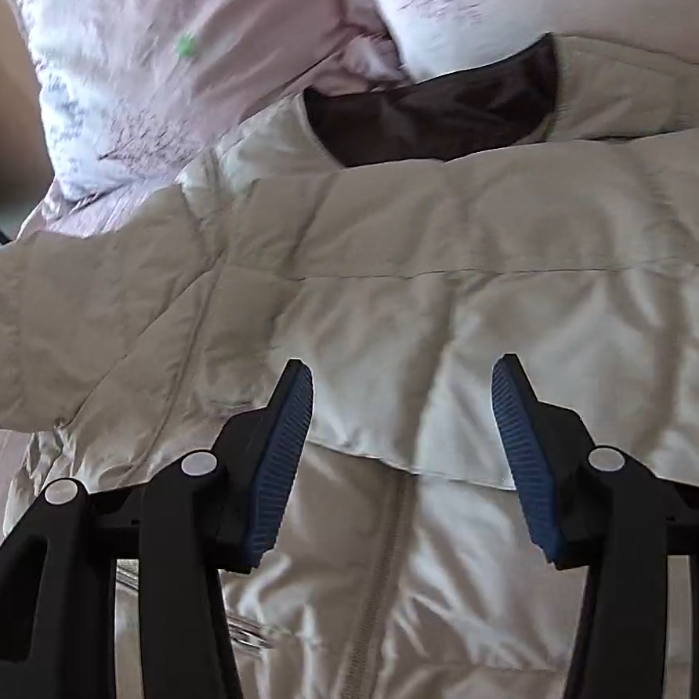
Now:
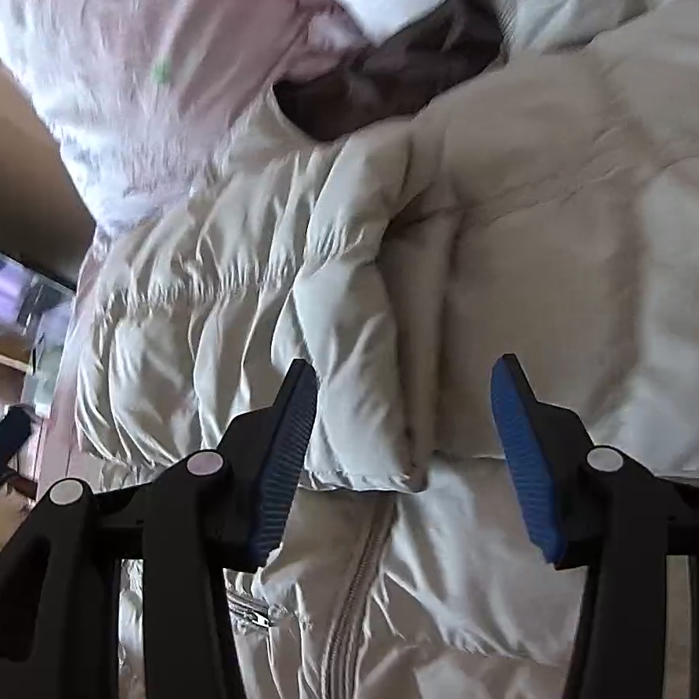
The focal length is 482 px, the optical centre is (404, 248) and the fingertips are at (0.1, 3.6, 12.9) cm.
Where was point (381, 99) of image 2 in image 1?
[416, 137]
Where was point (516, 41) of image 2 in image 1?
[563, 120]
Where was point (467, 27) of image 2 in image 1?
[520, 94]
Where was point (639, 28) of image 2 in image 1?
[686, 144]
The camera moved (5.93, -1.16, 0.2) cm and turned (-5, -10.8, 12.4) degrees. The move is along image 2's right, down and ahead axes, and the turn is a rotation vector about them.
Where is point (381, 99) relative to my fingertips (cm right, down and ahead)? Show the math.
In image 1: (416, 137)
Lens distortion: small
With the camera's turn undone = (416, 137) rotated by (5, 10.8, -12.4) degrees = (479, 79)
Parallax in x = 479 − 381 = 98 px
Pixels from centre = 479 − 404 = 75 px
Depth = (focal length × move right − pixels from centre × move ahead) ÷ parallax = (482 × 5.93 − 75 × 0.2) ÷ 98 = (2858.26 − 15) ÷ 98 = 2843.26 ÷ 98 = 29.0 cm
Right of the camera ≈ -1.4 cm
Down from the camera ≈ -9.3 cm
Offset = (right, down, depth) − fingertips = (-1.4, -9.3, 29.0) − (0.1, 3.6, 12.9) = (-1.5, -12.9, 16.1) cm
If I closed now, would that point be between the fingertips? no
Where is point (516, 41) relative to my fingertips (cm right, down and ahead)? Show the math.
In image 1: (563, 120)
Lens distortion: large, but it mostly cancels out here
With the camera's turn undone = (563, 120) rotated by (5, 10.8, -12.4) degrees = (637, 16)
Parallax in x = 637 − 516 = 121 px
Pixels from centre = 637 − 404 = 233 px
Depth = (focal length × move right − pixels from centre × move ahead) ÷ parallax = (482 × 5.93 − 233 × 0.2) ÷ 121 = (2858.26 − 46.6) ÷ 121 = 2811.66 ÷ 121 = 23.2 cm
Right of the camera ≈ 5.9 cm
Down from the camera ≈ -10.8 cm
Offset = (right, down, depth) − fingertips = (5.9, -10.8, 23.2) − (0.1, 3.6, 12.9) = (5.8, -14.4, 10.3) cm
If I closed now, would that point be between the fingertips? no
